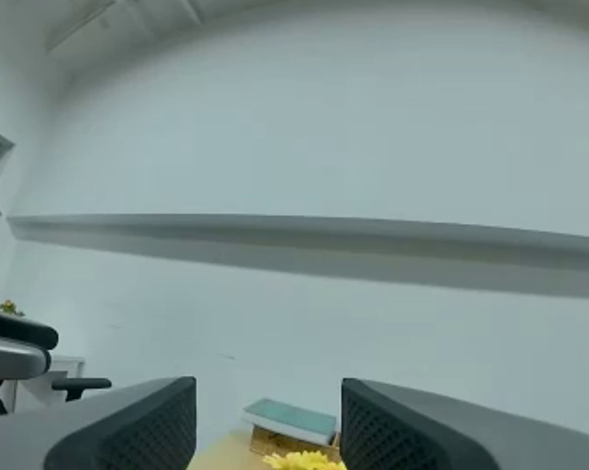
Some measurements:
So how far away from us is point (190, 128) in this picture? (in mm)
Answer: About 1206mm.
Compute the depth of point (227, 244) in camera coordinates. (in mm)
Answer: Close to 1099mm.
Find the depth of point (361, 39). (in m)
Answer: Around 1.174m.
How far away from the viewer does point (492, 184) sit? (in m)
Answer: The camera is 0.779m from point (492, 184).
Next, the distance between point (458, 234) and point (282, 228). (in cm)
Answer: Around 62.4cm, point to point.
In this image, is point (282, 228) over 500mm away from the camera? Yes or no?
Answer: yes
